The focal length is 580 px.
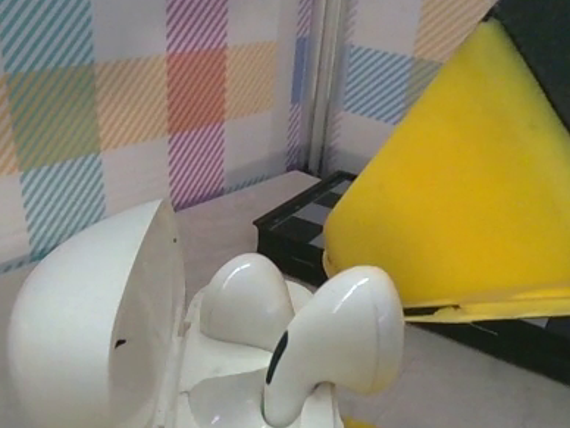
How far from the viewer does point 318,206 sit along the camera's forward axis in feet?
1.935

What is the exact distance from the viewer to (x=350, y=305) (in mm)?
61

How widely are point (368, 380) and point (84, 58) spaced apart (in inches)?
20.81

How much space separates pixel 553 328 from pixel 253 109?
0.443 metres

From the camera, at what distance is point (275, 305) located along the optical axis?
0.077 metres

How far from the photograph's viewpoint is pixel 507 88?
0.067 m

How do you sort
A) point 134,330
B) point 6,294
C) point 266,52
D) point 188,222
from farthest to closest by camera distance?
1. point 266,52
2. point 188,222
3. point 6,294
4. point 134,330

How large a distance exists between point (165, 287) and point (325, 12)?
2.407 ft

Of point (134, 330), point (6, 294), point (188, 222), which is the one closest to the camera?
point (134, 330)

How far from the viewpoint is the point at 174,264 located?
0.084 metres

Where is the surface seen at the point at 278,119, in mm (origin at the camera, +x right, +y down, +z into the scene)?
(-10, -126, 783)

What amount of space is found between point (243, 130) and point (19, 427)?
0.467 metres

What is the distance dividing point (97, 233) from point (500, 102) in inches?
1.96

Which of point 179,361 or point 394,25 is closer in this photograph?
point 179,361

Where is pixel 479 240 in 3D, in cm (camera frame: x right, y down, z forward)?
(2.4, 0.3, 7.2)

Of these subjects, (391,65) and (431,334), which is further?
(391,65)

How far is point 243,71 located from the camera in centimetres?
69.8

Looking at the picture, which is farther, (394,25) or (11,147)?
(394,25)

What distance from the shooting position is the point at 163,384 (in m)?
0.067

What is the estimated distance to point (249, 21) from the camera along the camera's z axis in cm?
68.0

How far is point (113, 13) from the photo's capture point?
537mm

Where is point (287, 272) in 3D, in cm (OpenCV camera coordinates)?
(0.1, 5.5, 53.5)
